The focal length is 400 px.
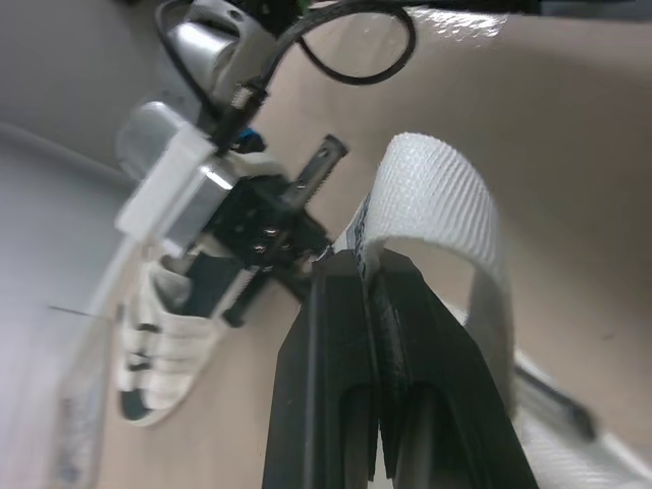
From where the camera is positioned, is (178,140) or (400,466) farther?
(178,140)

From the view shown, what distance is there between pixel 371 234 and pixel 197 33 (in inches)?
9.47

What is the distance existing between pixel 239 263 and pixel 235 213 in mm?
27

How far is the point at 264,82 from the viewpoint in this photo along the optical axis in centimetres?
18.2

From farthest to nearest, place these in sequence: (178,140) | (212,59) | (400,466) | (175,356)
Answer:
(175,356) → (212,59) → (178,140) → (400,466)

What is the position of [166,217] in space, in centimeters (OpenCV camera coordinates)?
(-6.7, -1.0, 16.5)

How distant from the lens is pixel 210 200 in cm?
16.8

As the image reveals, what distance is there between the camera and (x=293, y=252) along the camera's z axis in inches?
8.08

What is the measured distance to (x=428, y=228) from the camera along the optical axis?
6.7 centimetres

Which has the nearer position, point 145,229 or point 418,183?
point 418,183

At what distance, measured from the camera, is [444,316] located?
6.6 centimetres

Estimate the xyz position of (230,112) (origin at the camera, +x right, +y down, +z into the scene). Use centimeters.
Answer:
(-4.5, -5.9, 18.2)

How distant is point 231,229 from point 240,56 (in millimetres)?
135

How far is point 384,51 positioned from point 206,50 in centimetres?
16.8

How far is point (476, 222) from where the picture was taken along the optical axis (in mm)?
68

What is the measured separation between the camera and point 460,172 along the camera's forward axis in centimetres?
7.3

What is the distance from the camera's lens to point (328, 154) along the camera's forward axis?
22.9 centimetres

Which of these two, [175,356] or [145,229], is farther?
[175,356]

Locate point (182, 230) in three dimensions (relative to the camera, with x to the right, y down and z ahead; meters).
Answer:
(-0.063, -0.005, 0.171)

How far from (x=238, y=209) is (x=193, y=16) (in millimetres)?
159

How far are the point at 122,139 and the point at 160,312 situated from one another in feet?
0.546

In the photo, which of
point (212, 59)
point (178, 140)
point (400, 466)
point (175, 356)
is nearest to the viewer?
point (400, 466)

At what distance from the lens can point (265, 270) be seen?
20.7cm
